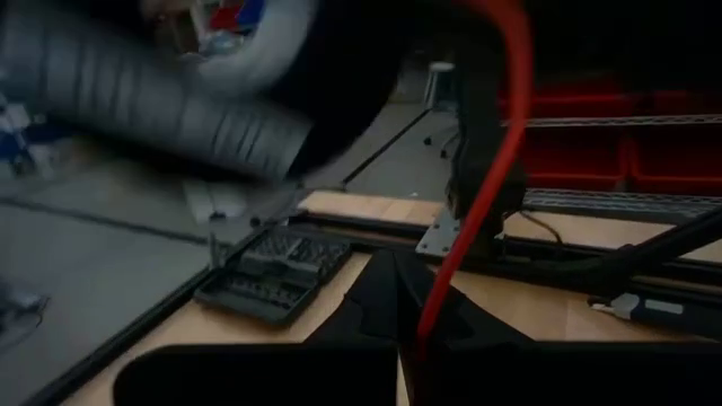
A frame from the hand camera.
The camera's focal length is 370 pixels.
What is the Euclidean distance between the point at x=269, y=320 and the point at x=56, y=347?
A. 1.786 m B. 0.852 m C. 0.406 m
A

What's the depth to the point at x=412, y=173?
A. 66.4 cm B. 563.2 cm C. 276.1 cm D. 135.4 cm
C

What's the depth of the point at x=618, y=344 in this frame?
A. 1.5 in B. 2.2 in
A

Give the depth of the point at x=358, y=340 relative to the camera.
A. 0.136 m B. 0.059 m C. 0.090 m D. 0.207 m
B

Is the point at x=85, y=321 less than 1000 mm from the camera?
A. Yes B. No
B

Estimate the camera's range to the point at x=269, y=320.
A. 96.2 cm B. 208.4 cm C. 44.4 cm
C

